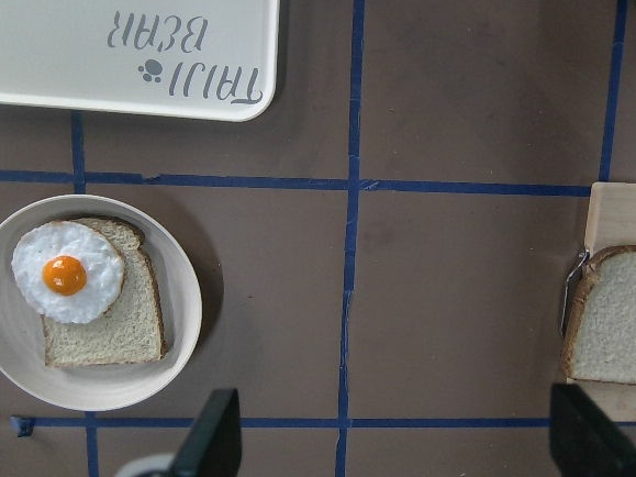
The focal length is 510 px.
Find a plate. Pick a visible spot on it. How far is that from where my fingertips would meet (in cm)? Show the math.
Where the fingertips would meet: at (392, 400), depth: about 16.0 cm
Plate: at (96, 388), depth: about 47.2 cm
Ahead = object depth - fingertip depth = 47.2 - 16.0 = 31.2 cm
Right of the fingertips: about -25.5 cm
Down from the fingertips: about 10.7 cm
Distance = sqrt(ahead^2 + right^2 + down^2) = sqrt(31.2^2 + (-25.5)^2 + 10.7^2) = 41.7 cm
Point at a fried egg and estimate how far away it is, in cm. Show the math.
Location: (67, 268)
Edges: (29, 233), (105, 309)
Size in pixels = sqrt((105 - 29)^2 + (309 - 233)^2) = 107 px
True size: about 9.1 cm
Depth = focal length * true size / size in pixels = 510 * 9.1 / 107 = 43.4 cm
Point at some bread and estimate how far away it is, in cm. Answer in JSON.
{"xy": [628, 307], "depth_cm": 47.5}
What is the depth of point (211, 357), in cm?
48.6
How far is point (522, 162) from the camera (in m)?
0.473
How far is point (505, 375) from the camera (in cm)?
50.8
